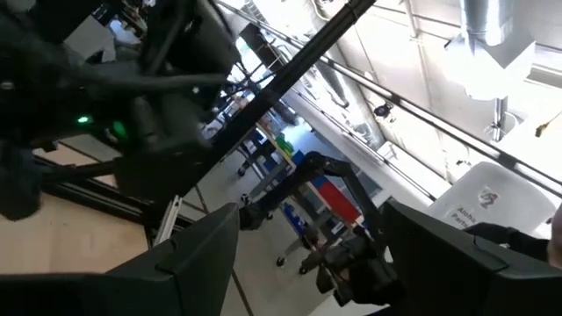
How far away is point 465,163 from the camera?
428.6cm

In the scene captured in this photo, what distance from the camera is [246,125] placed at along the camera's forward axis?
25.03 inches

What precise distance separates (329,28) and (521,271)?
636mm

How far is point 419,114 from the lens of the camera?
113.81 inches

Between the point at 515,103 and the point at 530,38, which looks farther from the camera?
the point at 515,103

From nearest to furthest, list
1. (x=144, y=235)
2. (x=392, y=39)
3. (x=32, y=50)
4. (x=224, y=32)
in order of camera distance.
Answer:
(x=32, y=50)
(x=224, y=32)
(x=144, y=235)
(x=392, y=39)

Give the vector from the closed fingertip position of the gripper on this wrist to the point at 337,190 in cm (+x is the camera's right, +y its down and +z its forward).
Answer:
(67.6, 34.8, 348.9)

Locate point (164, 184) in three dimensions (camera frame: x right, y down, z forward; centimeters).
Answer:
(-9.8, 2.0, 23.5)

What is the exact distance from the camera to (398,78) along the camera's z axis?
4.207 m

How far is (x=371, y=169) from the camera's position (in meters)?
5.190

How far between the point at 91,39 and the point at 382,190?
4871 millimetres

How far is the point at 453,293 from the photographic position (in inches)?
2.67

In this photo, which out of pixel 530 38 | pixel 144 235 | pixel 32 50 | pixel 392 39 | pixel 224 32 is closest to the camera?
pixel 32 50

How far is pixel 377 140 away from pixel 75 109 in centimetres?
540.6

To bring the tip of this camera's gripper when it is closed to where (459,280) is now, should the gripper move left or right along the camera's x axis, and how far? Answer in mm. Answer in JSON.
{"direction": "right", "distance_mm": 31}

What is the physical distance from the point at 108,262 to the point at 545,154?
10.363 feet

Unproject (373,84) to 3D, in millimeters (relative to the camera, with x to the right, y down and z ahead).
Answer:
(1075, -908, 3378)

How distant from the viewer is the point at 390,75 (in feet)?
14.213

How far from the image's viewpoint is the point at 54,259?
42.2 cm

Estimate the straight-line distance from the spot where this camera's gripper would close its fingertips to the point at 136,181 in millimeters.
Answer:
162

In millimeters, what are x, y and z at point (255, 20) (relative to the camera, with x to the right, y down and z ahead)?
(-477, -2377, 4795)

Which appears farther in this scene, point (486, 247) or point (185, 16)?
point (185, 16)

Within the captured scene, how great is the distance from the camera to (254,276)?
2805 mm

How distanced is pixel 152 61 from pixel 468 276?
0.233 m

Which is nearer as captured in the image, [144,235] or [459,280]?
[459,280]

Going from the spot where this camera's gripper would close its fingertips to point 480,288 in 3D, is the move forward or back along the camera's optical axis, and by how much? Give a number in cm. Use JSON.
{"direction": "back", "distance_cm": 5.0}

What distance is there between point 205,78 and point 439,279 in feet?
0.772
